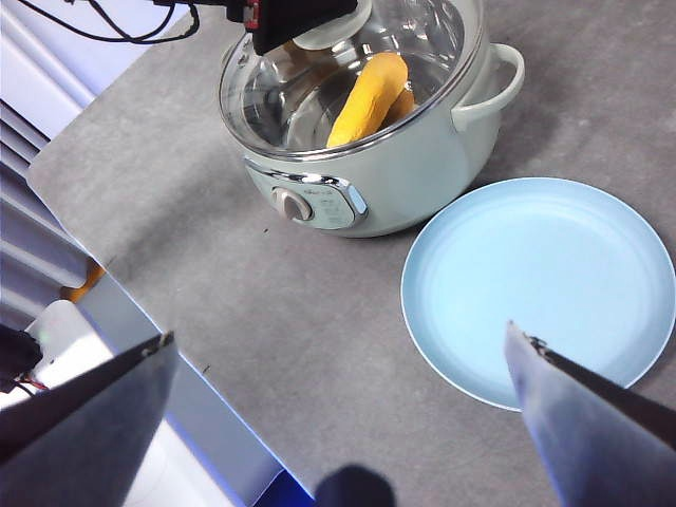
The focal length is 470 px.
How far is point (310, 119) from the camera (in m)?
0.510
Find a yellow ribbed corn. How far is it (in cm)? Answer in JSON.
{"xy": [381, 81], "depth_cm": 45.1}
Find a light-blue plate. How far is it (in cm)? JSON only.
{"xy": [545, 254], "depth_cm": 39.9}
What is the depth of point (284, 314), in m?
0.461
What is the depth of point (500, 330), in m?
0.382
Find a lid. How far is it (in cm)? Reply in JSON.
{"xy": [285, 95], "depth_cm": 49.6}
